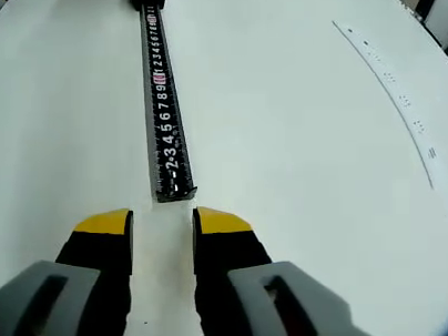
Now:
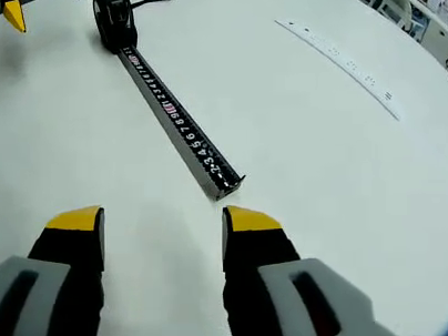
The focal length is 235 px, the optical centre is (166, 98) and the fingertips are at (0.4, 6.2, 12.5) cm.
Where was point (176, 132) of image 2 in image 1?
[151, 107]
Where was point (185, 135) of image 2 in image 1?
[159, 113]
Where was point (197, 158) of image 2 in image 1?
[158, 144]
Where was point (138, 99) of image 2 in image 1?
[136, 61]
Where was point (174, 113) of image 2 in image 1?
[161, 85]
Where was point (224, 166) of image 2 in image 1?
[183, 166]
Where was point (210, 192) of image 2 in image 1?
[154, 192]
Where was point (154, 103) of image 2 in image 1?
[146, 69]
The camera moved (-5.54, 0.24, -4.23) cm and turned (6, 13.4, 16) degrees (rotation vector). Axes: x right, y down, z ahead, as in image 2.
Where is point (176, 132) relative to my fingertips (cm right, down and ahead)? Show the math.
Match in image 1: (151, 107)
Lens distortion: small
Without the rotation = (151, 107) rotated by (-6, -13.4, -16) degrees = (101, 144)
Disparity in x = 101 - 176 = -75 px
Pixels from centre = 101 - 166 = -65 px
Depth = (focal length * move right - pixels from centre * move ahead) / disparity = (235 * (-5.54) - (-65) * (-4.23)) / (-75) = (-1301.9 - 274.95) / (-75) = -1576.85 / (-75) = 21.0 cm
Right of the camera = (x - centre x) * depth / focal length = (176 - 166) * 21.0 / 235 = 0.9 cm
Down from the camera = (y - centre y) * depth / focal length = (132 - 98) * 21.0 / 235 = 3.0 cm
From the fingertips = (right, down, depth) - fingertips = (0.9, 3.0, 21.0) - (0.4, 6.2, 12.5) = (0.5, -3.2, 8.5) cm
Would the fingertips close on that exact spot? no
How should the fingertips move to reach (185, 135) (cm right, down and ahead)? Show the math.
Match in image 1: (159, 113)
Lens distortion: small
Without the rotation = (159, 113) rotated by (-6, -13.4, -16) degrees = (111, 148)
Disparity in x = 111 - 185 = -74 px
Pixels from centre = 111 - 166 = -55 px
Depth = (focal length * move right - pixels from centre * move ahead) / disparity = (235 * (-5.54) - (-55) * (-4.23)) / (-74) = (-1301.9 - 232.65) / (-74) = -1534.55 / (-74) = 20.7 cm
Right of the camera = (x - centre x) * depth / focal length = (185 - 166) * 20.7 / 235 = 1.7 cm
Down from the camera = (y - centre y) * depth / focal length = (135 - 98) * 20.7 / 235 = 3.3 cm
From the fingertips = (right, down, depth) - fingertips = (1.7, 3.3, 20.7) - (0.4, 6.2, 12.5) = (1.3, -2.9, 8.2) cm
Would the fingertips close on that exact spot? no
